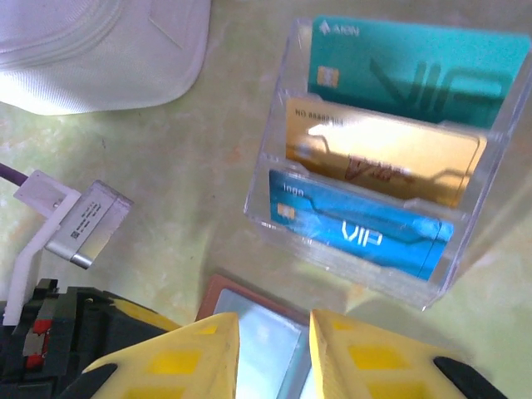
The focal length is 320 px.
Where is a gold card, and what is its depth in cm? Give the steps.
Pixel: (403, 158)
Edge pixels: (287, 133), (472, 173)
Apparent size = √((472 − 287)² + (173 − 133)²) = 189 px
Physical size ≈ 8.6 cm
Distance from the camera = focal length × physical size ÷ apparent size = 320 × 8.6 ÷ 189 = 14.6 cm
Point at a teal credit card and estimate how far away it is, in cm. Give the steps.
Pixel: (424, 72)
Edge pixels: (310, 61), (512, 82)
Apparent size = √((512 − 310)² + (82 − 61)²) = 203 px
Physical size ≈ 8.4 cm
Distance from the camera = focal length × physical size ÷ apparent size = 320 × 8.4 ÷ 203 = 13.2 cm
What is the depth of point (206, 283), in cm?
23.2
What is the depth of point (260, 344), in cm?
20.0
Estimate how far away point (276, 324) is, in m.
0.197
